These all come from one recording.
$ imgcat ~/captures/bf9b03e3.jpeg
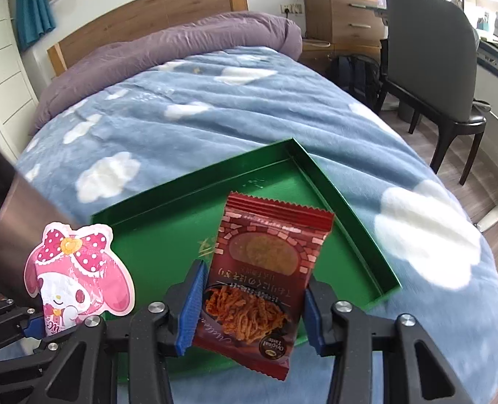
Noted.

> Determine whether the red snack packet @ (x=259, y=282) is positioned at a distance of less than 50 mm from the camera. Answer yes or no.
no
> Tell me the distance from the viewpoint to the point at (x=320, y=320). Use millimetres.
The point at (x=320, y=320) sits about 71 mm away.
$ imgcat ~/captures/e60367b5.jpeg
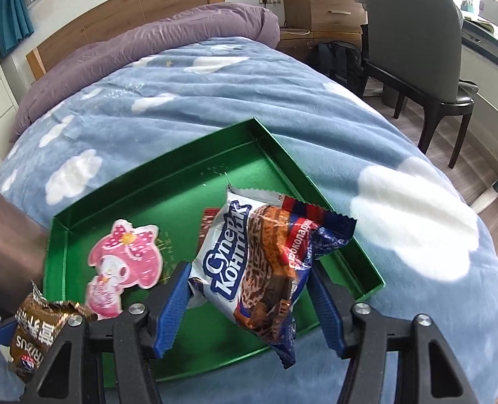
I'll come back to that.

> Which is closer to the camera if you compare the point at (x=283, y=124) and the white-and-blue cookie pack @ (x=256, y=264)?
The nearer one is the white-and-blue cookie pack @ (x=256, y=264).
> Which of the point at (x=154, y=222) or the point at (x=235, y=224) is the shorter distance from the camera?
The nearer one is the point at (x=235, y=224).
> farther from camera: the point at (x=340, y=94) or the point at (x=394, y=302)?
The point at (x=340, y=94) is more distant.
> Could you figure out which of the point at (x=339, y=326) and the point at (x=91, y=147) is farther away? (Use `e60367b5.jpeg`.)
The point at (x=91, y=147) is the farther one.
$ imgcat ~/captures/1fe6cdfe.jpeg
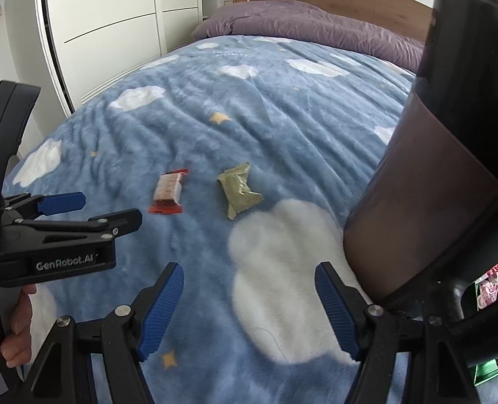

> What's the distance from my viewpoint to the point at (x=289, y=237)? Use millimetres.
Roughly 200 mm from the viewpoint.
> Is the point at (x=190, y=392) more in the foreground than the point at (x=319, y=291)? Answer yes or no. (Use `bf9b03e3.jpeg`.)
no
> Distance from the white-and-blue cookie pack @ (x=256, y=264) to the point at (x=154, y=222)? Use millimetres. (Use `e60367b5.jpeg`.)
Roughly 158 mm.
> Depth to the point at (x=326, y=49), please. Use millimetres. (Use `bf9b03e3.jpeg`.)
Depth: 1168 mm.
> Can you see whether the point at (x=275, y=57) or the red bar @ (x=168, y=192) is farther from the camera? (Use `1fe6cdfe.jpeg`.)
Looks like the point at (x=275, y=57).
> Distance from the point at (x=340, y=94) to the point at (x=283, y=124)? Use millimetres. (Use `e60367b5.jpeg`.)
Just about 161 mm.
